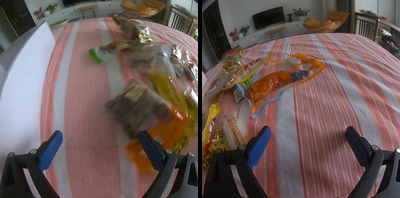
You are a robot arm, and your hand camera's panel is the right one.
lens-to-striped tablecloth located at 339,90 distance	15.3 centimetres
spatial distance the spot at 290,91 to the striped tablecloth located at 339,90	8.4 centimetres
camera depth of the spot at 290,91	16.7 centimetres
